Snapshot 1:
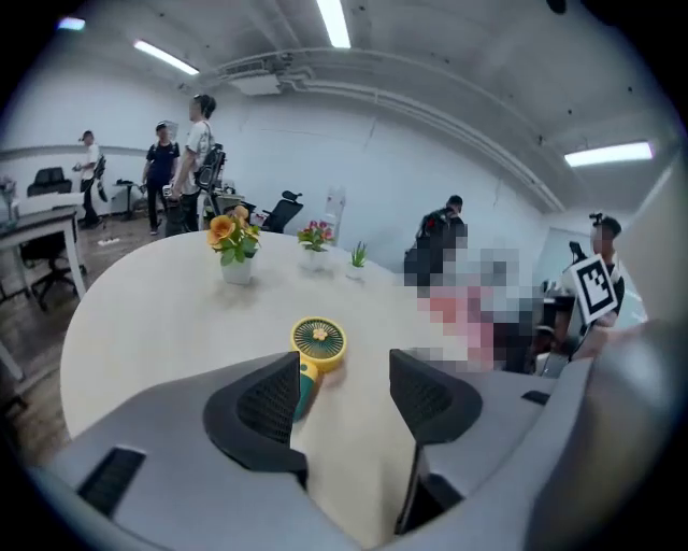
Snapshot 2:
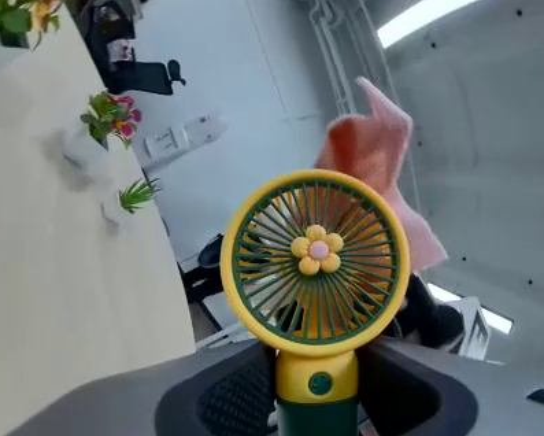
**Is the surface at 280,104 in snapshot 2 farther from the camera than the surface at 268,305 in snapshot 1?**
yes

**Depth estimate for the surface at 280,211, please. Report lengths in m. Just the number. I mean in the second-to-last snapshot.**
2.23

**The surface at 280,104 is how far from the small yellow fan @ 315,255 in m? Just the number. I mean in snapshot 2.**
3.14

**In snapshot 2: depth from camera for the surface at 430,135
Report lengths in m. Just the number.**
2.37

